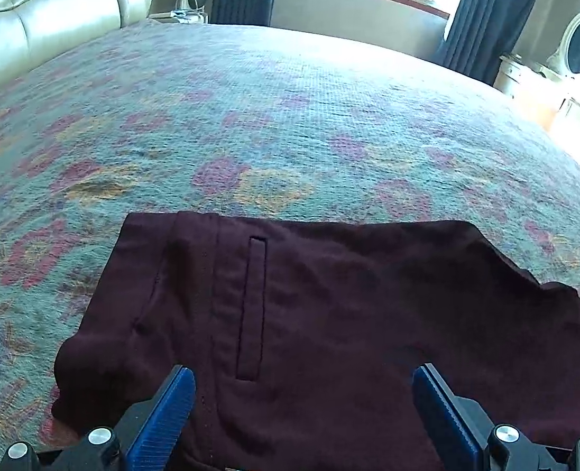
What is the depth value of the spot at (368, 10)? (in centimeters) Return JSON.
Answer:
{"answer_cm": 238.3}
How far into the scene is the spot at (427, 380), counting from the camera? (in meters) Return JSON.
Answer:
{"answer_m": 0.089}
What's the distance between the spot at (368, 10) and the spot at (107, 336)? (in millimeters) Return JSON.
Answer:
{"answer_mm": 3197}
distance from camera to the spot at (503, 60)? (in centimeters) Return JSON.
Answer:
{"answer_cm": 223.2}
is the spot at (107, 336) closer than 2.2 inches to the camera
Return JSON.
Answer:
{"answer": false}
